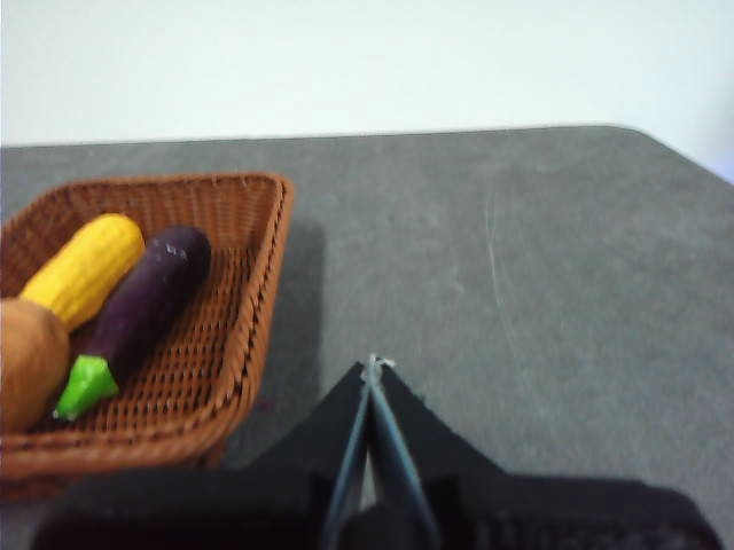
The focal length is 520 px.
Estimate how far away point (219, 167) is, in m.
0.619
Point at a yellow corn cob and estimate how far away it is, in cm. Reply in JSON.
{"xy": [86, 269], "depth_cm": 32.9}
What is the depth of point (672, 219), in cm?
48.5
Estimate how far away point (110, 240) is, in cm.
35.7
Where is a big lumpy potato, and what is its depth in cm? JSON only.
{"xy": [21, 356], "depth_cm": 23.8}
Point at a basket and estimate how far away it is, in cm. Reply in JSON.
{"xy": [272, 229], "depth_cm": 33.9}
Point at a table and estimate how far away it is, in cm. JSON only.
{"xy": [516, 264], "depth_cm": 42.3}
